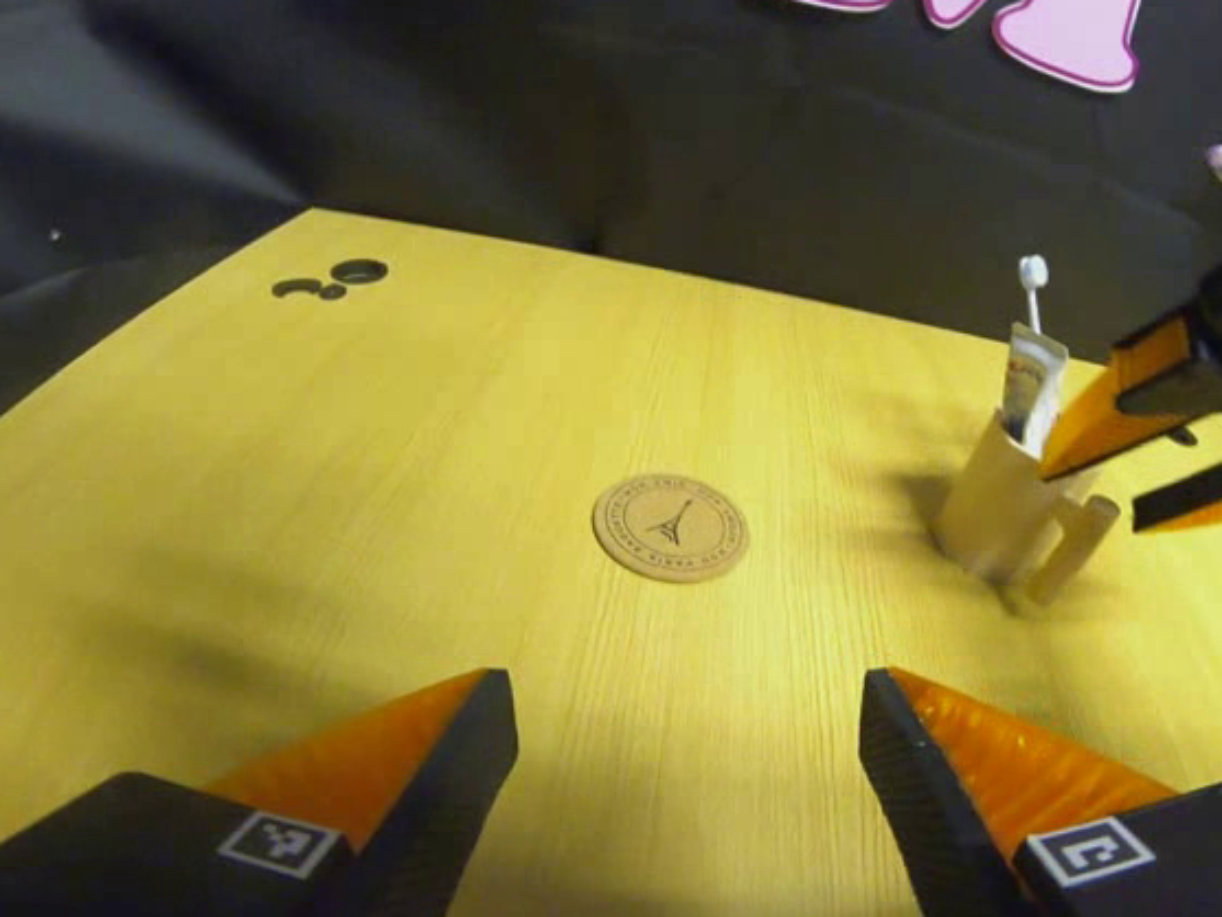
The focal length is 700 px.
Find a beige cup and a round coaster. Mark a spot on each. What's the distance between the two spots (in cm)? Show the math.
Beige cup: at (1016, 525), depth ≈ 37.1 cm
Round coaster: at (665, 518), depth ≈ 39.0 cm
Offset across the image ≈ 20.4 cm
Depth offset = 39.0 - 37.1 = 1.9 cm
Total distance = √(offset across the image² + depth offset²) = √(20.4² + 1.9²) = 20.5 cm
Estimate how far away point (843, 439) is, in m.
0.495
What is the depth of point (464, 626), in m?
0.295
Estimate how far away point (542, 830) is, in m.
0.212
